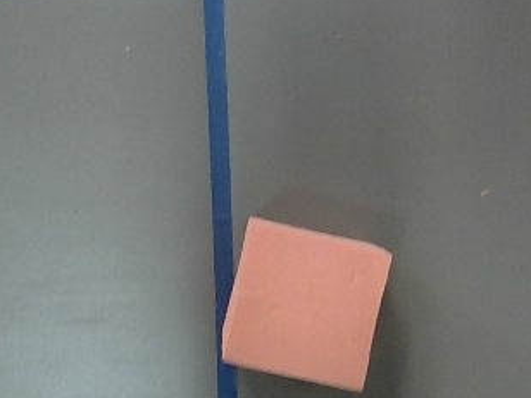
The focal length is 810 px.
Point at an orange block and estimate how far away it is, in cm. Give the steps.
Pixel: (311, 288)
Edges: (289, 375), (322, 233)
Apparent span = sqrt((322 - 289)**2 + (375 - 233)**2) = 146 px
Real span ~ 6.2 cm
Distance from the camera = focal length * real span / apparent span = 810 * 6.2 / 146 = 34.4 cm
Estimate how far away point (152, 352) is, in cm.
40.5
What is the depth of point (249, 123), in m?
0.394
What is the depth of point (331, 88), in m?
0.392
